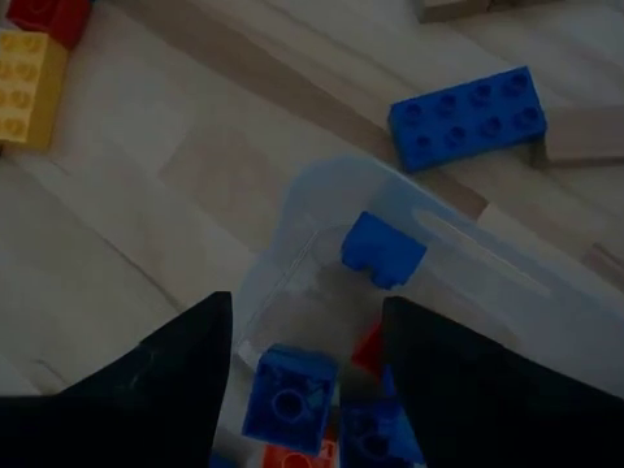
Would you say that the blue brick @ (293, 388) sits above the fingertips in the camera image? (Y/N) N.
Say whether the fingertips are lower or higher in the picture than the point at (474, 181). Lower.
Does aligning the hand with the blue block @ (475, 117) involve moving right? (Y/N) Y.
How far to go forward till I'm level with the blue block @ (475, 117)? 107 millimeters.
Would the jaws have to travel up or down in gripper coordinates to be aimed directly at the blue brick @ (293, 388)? Down.
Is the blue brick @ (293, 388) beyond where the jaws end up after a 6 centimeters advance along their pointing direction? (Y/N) N.
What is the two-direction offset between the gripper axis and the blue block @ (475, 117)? Right 84 millimeters, then up 39 millimeters.
